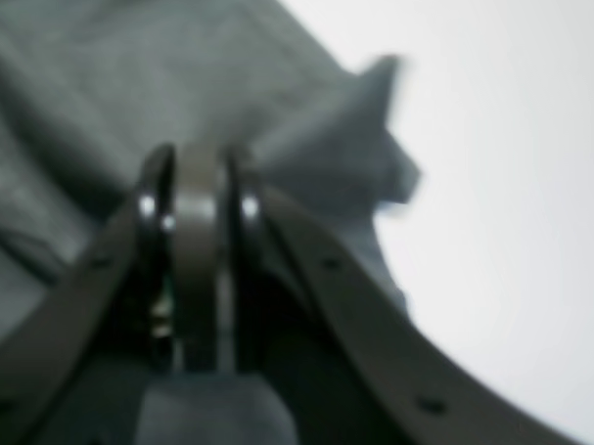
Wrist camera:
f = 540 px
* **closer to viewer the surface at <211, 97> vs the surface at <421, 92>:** the surface at <211, 97>
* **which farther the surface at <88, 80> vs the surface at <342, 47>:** the surface at <342, 47>
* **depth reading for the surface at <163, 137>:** 6.4 inches
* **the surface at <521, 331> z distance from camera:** 10.3 inches
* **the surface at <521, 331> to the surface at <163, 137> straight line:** 7.4 inches
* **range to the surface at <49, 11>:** 5.7 inches
